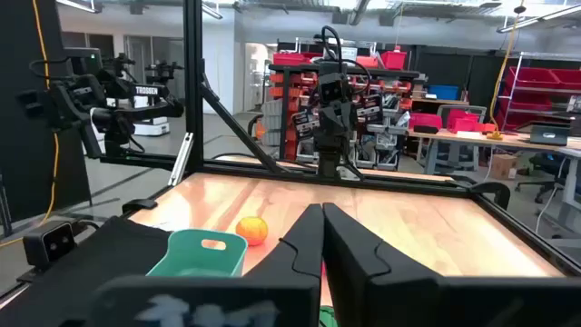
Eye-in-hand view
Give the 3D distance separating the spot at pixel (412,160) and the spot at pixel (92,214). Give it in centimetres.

336.2 centimetres

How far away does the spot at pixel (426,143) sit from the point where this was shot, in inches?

132.3 inches

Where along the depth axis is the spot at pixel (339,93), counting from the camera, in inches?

23.6 inches

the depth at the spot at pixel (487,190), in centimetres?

71.6 centimetres

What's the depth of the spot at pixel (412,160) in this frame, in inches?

143.8 inches

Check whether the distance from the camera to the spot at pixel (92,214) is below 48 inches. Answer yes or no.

no

